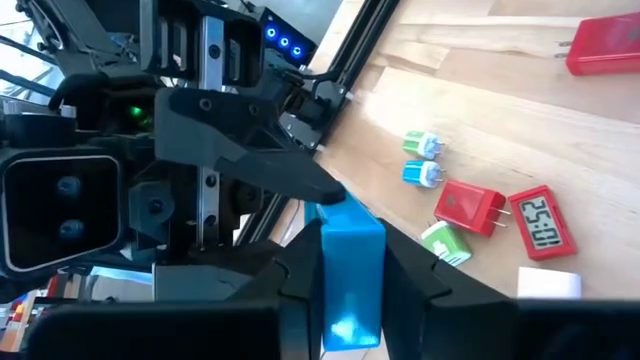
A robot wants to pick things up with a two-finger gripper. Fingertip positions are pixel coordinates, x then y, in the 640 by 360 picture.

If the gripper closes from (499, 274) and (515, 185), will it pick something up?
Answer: No

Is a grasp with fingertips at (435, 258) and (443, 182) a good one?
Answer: No

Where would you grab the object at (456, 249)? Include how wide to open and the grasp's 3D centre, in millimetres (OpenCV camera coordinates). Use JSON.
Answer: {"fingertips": [[463, 265], [478, 183]], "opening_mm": 90, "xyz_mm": [163, 48, 344]}

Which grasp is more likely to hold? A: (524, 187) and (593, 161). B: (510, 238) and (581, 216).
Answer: B

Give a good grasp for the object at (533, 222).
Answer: [[510, 231], [579, 215]]

